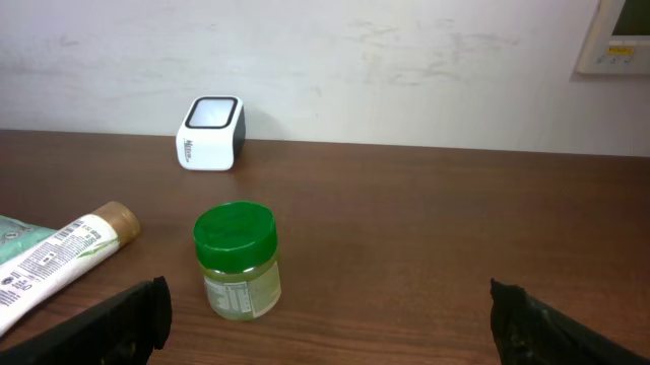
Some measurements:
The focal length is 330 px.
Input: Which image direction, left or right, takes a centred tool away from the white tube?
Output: Right.
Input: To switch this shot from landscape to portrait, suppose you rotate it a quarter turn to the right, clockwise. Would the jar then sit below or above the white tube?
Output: Below.
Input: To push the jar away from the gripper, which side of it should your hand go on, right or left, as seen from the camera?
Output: Right.
